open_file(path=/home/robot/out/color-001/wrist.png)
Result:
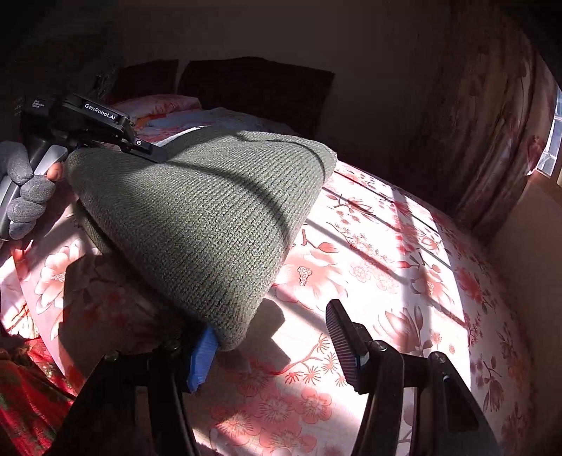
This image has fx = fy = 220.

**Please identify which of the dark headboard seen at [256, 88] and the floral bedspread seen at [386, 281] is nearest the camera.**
floral bedspread

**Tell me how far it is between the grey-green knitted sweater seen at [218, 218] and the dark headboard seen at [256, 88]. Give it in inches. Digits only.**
75.0

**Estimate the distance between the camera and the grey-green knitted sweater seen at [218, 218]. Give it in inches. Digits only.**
4.7

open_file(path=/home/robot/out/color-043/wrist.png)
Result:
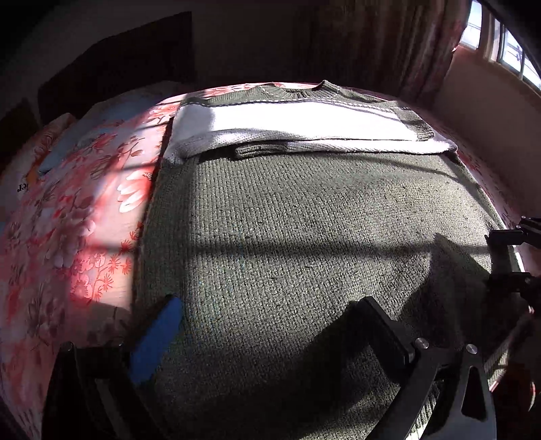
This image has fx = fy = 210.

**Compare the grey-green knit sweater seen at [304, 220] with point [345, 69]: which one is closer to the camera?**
grey-green knit sweater seen at [304, 220]

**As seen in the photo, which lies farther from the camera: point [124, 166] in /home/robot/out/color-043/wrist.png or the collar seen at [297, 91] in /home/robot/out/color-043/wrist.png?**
collar seen at [297, 91] in /home/robot/out/color-043/wrist.png

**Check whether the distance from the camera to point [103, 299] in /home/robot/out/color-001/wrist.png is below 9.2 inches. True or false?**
true

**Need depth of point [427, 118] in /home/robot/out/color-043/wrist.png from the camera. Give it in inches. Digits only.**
13.9

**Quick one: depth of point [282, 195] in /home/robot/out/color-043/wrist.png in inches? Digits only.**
6.0

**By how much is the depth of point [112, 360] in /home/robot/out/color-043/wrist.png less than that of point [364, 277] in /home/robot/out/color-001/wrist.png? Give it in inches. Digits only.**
6.0

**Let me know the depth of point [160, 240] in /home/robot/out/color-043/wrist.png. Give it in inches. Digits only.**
4.9

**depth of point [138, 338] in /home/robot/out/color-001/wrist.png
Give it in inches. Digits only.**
4.5

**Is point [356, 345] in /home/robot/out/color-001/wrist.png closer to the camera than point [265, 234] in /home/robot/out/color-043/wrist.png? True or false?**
true

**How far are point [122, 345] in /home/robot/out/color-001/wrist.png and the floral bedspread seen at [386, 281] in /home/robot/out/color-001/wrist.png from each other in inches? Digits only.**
9.5

